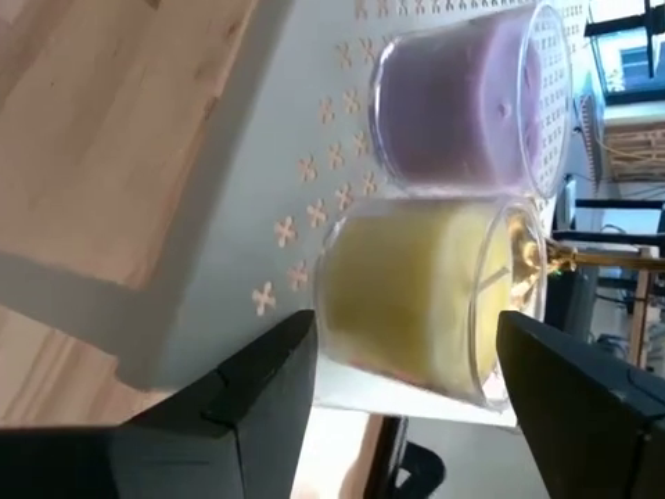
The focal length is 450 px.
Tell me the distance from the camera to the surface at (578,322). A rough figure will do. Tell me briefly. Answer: 246 cm.
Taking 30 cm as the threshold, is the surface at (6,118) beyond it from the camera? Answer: No
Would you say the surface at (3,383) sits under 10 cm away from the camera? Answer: No
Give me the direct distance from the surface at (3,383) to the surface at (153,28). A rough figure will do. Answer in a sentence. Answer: The distance is about 18 cm.
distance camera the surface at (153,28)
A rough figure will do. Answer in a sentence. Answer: Its depth is about 24 cm.
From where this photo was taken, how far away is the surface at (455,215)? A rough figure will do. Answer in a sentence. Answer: It's 10 cm away.
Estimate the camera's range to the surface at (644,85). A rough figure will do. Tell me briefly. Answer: Estimated at 442 cm.
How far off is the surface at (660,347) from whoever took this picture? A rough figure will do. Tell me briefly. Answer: Estimated at 247 cm.
